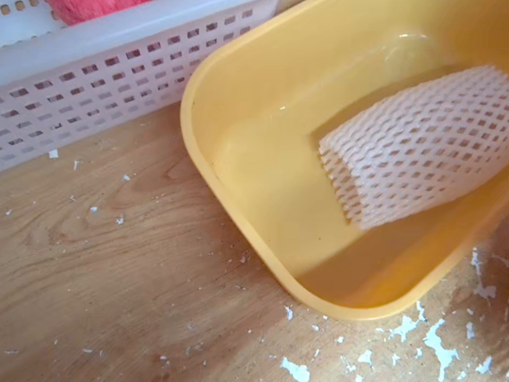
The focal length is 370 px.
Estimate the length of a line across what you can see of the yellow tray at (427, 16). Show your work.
Actual span ≈ 16.2 cm
Edge pixels: (304, 2), (478, 240)
Apparent span = √((478 − 304)² + (240 − 2)²) = 295 px
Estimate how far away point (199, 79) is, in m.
0.191
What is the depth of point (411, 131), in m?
0.225
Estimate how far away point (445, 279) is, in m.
0.252
